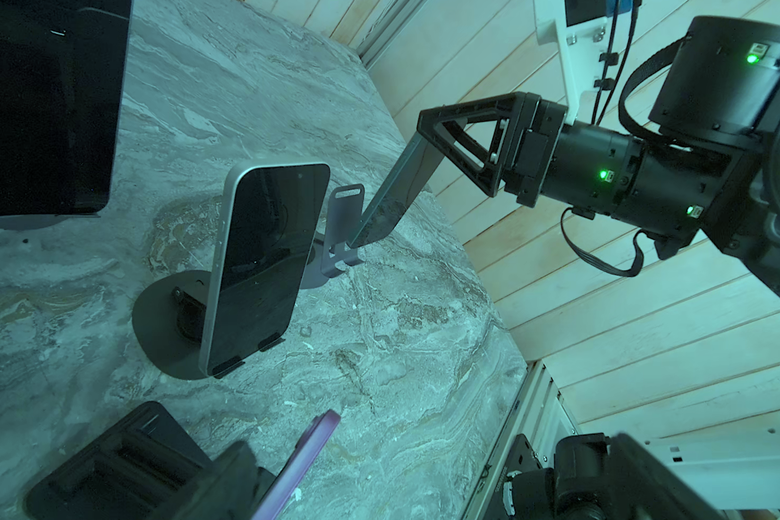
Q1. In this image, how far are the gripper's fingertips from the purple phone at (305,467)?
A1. approximately 0.082 m

